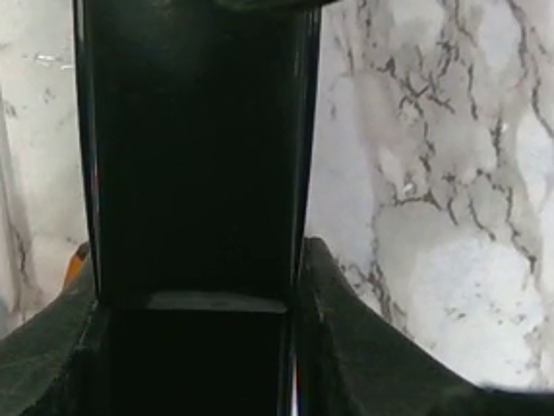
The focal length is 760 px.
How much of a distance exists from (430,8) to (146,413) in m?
0.157

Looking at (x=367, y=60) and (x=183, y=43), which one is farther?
(x=367, y=60)

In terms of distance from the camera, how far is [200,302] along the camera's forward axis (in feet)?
0.303

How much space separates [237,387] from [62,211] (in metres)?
0.135

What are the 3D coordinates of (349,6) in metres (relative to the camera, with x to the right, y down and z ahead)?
(0.021, -0.060, 0.223)

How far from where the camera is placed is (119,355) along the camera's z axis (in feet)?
0.302

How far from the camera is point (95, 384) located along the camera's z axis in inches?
3.17

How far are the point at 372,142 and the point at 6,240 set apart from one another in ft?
0.359

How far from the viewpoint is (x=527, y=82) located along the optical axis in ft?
0.768

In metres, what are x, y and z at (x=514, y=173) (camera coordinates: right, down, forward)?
(0.073, -0.011, 0.237)

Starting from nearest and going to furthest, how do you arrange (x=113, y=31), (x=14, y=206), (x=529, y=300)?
1. (x=113, y=31)
2. (x=14, y=206)
3. (x=529, y=300)

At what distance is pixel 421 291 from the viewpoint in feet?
0.780

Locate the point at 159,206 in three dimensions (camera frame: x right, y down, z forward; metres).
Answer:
(-0.013, 0.000, 0.087)

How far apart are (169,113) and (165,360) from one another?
3.2 cm

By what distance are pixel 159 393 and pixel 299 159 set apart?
0.035m

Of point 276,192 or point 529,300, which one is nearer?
point 276,192

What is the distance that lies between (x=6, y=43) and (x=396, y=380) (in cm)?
16.8

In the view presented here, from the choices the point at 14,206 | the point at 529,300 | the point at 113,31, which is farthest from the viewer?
the point at 529,300

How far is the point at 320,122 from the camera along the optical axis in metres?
0.226

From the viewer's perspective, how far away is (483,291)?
9.47 inches

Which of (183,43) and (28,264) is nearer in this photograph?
(183,43)

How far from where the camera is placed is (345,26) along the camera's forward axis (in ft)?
0.732

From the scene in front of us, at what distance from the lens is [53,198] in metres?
0.217
